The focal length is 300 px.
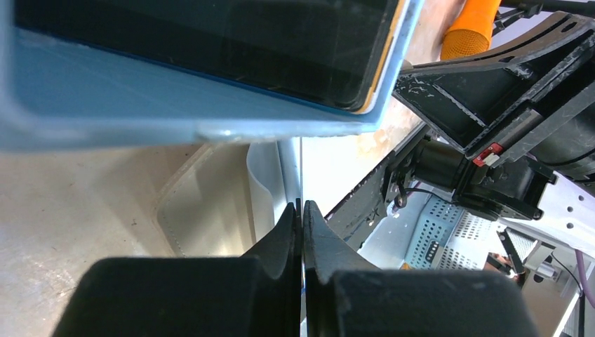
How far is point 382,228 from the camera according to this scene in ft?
1.52

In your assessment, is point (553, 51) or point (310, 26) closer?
point (310, 26)

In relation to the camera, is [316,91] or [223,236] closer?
[316,91]

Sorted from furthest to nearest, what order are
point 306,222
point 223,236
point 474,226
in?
point 474,226 → point 223,236 → point 306,222

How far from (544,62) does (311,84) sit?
7.95 inches

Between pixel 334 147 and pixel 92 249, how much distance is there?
0.545ft

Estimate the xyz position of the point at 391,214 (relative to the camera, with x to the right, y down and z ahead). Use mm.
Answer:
(139, 71, 472)

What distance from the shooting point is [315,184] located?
9.06 inches

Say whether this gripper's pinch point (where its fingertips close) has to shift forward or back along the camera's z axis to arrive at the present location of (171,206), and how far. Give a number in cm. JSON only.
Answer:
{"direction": "back", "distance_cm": 2.4}

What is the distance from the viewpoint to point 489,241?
690 mm

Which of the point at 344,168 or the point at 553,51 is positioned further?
the point at 344,168

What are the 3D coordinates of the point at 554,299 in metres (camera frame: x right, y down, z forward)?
(0.693, 0.359, 0.823)

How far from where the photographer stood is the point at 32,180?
0.08m

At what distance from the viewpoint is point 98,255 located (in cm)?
10.7

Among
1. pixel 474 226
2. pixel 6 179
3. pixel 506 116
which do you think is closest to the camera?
pixel 6 179

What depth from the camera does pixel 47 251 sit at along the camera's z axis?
0.09 meters

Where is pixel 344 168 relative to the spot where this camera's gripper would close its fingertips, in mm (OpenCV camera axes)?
(37, -19, 116)

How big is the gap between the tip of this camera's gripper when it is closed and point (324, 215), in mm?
127

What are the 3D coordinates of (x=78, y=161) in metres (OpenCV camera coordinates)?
(-0.067, -0.002, 0.090)

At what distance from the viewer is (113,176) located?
0.331 ft

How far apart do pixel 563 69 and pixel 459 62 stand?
0.193 ft

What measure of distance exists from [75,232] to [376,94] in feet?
0.34

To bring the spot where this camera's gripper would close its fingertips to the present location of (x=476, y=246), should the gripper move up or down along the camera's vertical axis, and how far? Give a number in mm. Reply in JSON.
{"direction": "down", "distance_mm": 158}

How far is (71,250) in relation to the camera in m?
0.10

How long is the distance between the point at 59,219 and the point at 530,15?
535 mm

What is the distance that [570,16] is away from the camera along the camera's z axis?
0.19m

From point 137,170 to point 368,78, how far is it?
0.09m
